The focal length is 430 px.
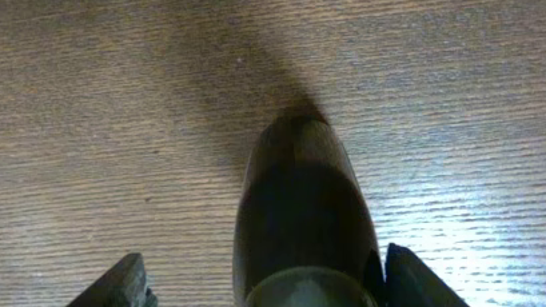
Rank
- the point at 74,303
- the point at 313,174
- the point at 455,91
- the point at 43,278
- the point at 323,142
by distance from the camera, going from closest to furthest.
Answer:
the point at 74,303 < the point at 313,174 < the point at 323,142 < the point at 455,91 < the point at 43,278

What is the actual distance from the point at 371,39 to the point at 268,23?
0.036 metres

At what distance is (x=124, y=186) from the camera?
16.6 centimetres

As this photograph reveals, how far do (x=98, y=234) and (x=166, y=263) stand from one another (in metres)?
0.030

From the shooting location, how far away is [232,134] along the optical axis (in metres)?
0.159

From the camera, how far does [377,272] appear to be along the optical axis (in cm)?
9.0

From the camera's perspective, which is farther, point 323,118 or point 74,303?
point 323,118

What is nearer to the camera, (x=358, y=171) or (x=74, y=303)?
(x=74, y=303)

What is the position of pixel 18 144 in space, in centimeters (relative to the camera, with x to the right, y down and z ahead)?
(-9.8, -0.3, 16.1)

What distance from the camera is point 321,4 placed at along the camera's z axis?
0.473ft

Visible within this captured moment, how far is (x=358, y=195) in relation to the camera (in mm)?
104

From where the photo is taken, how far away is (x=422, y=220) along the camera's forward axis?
0.170 metres

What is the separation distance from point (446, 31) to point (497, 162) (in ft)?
0.170

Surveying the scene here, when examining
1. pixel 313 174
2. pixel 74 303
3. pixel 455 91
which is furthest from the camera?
pixel 455 91

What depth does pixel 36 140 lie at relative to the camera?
6.32 inches

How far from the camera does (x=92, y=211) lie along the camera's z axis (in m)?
0.170

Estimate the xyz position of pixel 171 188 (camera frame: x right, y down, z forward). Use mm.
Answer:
(-39, 14, 166)

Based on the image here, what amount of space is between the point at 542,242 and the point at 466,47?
0.082 meters

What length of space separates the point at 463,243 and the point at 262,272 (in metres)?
0.115

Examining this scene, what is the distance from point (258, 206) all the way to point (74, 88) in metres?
0.095

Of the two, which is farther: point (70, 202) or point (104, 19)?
point (70, 202)

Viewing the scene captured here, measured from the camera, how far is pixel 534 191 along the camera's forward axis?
165 millimetres

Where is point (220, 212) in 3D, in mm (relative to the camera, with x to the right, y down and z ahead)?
(-20, 23, 169)
